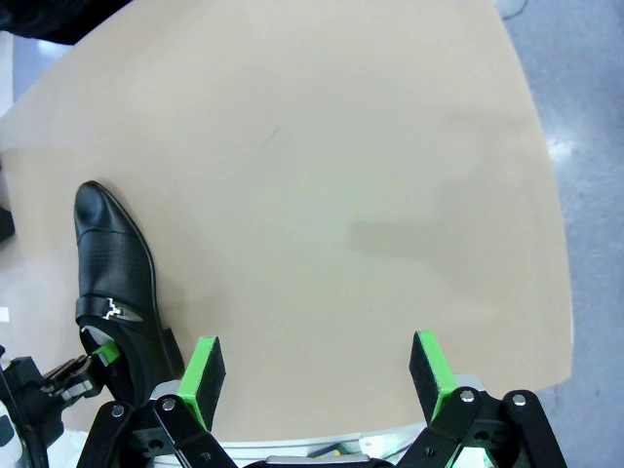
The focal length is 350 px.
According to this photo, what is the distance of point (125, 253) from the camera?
1.176 feet

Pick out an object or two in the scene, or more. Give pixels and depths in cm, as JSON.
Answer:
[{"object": "shoe", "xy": [118, 283], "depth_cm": 34.6}]

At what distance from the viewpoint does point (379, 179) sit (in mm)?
321

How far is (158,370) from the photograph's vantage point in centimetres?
35.9

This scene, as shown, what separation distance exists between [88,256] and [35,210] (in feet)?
0.652

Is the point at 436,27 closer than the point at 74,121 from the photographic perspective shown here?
Yes

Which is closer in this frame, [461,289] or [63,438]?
[461,289]

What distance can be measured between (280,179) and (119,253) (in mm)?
198

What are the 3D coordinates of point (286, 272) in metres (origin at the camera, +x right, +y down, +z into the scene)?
(-0.026, 0.032, 0.356)

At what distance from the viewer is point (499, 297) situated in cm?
31.5

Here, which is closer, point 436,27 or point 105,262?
point 436,27

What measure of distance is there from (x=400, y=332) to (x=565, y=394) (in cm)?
138.5

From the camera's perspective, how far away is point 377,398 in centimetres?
36.1

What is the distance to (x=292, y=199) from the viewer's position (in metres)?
0.341

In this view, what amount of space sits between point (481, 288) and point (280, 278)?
202 millimetres

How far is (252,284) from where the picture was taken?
1.202 ft

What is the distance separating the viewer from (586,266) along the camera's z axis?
104.9 cm

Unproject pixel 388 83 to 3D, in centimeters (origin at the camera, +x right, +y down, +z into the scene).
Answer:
(7.1, -14.7, 30.3)
